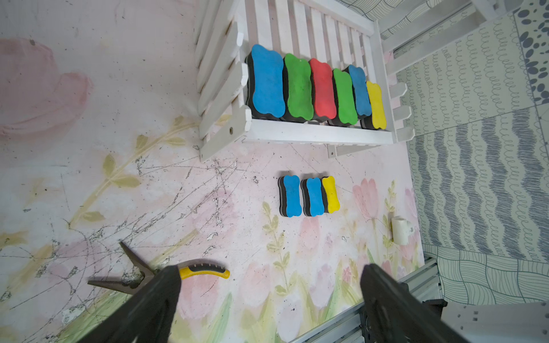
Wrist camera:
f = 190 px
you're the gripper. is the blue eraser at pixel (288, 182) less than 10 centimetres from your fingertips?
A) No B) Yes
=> A)
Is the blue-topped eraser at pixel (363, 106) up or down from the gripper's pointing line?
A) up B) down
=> A)
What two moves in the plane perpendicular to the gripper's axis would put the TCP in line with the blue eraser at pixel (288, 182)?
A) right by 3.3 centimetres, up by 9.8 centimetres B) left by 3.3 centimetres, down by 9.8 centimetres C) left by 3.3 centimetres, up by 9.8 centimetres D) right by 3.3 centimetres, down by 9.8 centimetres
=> D)
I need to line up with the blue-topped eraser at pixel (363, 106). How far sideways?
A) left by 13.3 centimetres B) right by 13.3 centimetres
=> B)
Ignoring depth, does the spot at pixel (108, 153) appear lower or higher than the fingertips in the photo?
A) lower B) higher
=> B)
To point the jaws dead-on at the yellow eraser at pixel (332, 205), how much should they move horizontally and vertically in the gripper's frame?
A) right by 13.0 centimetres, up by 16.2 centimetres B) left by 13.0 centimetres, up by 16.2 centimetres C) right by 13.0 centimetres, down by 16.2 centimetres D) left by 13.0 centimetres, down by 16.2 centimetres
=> C)
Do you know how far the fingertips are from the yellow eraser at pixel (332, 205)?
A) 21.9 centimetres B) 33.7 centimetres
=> B)
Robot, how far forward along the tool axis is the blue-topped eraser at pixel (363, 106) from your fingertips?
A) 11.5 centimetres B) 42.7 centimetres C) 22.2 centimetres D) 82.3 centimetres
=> C)
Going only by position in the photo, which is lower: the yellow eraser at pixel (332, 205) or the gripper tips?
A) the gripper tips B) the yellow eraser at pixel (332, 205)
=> A)
